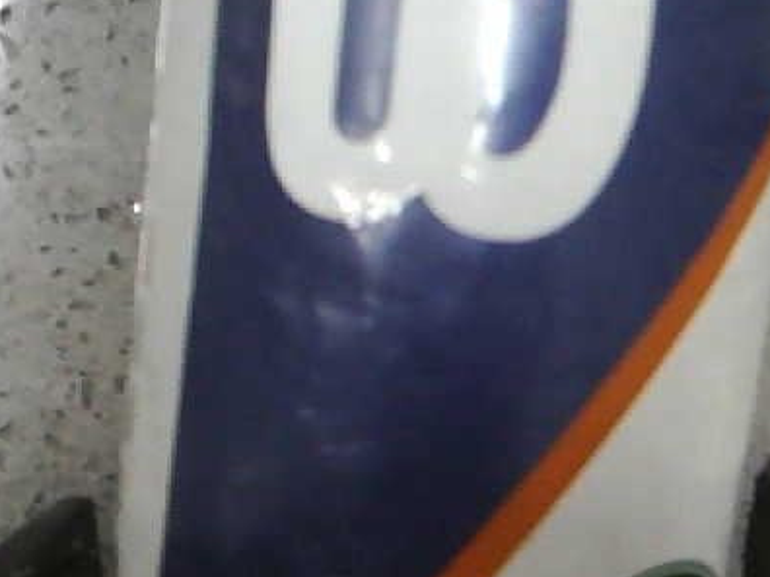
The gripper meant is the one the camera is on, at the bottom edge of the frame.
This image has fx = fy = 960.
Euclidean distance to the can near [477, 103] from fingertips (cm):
6.3
